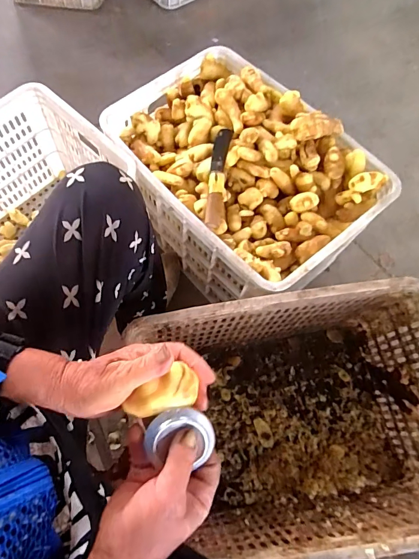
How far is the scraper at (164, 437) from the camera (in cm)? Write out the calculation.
Opposite edges: (143, 439), (216, 439)
True size: about 6.5 cm
Size in pixels = 216 - 143 = 73 px
Focal length: about 370 px
Depth = focal length * true size / size in pixels = 370 * 6.5 / 73 = 32.9 cm
